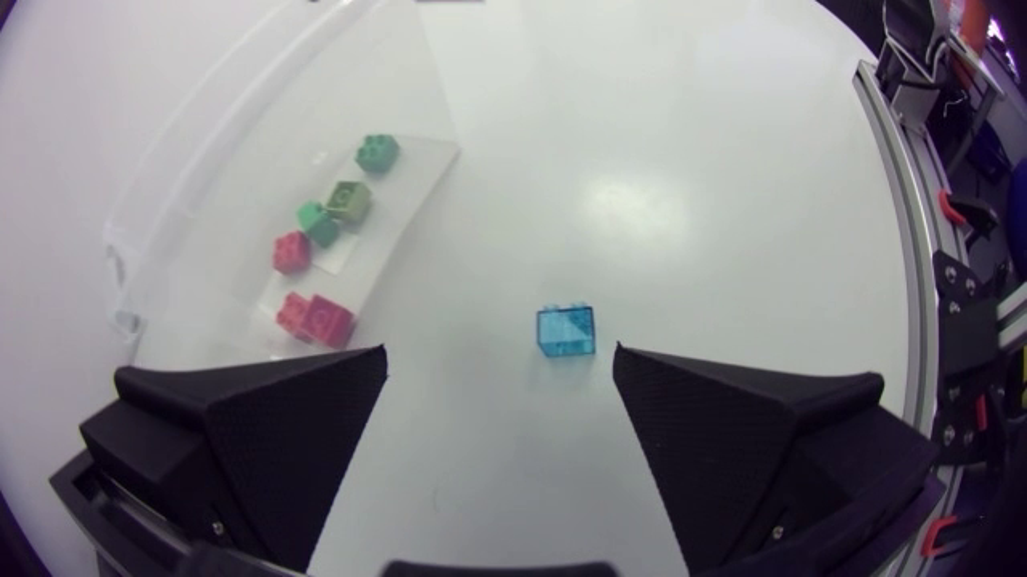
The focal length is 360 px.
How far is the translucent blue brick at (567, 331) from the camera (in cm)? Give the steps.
True span ≈ 3.1 cm
Endpoints: (536, 331), (594, 331)
Span in pixels = 594 - 536 = 58 px
Distance = focal length · true span / span in pixels = 360 · 3.1 / 58 = 19.2 cm
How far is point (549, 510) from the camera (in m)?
0.174
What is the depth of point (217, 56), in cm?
38.7
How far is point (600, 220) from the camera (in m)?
0.251
